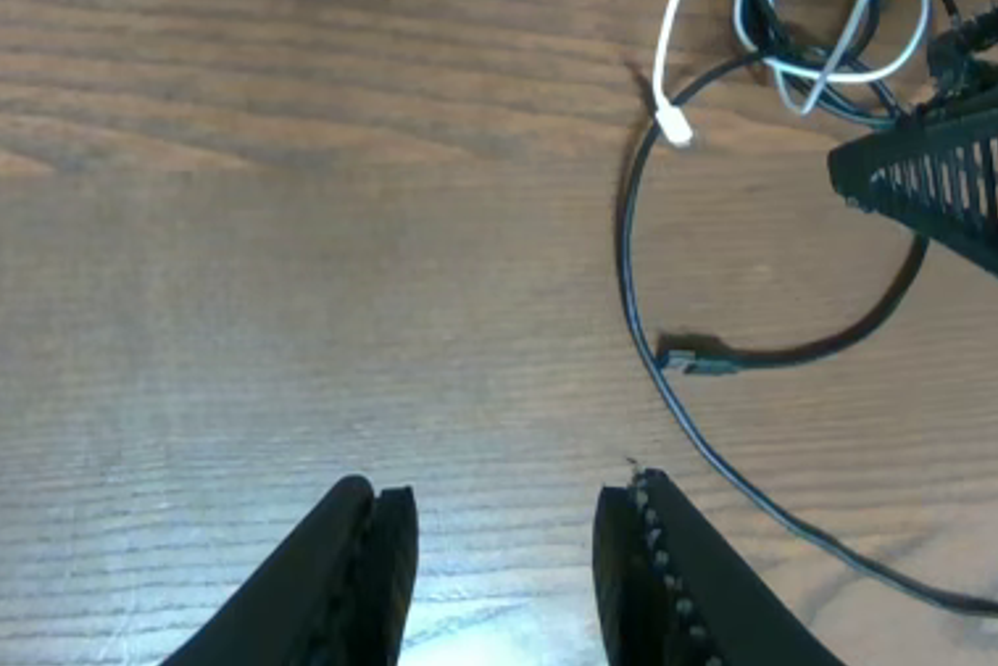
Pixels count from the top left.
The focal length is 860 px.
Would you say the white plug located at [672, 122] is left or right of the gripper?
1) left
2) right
2
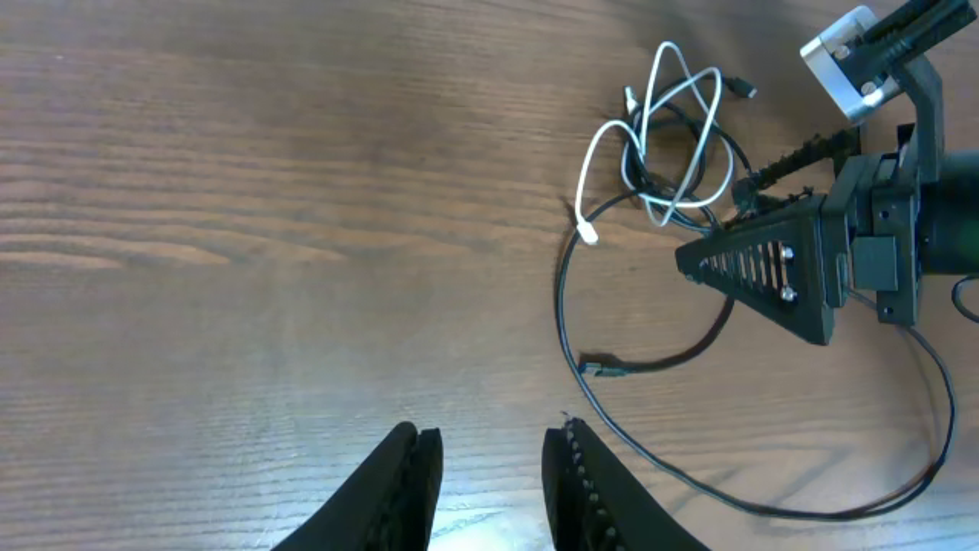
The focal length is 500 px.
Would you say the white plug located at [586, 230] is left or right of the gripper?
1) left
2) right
2
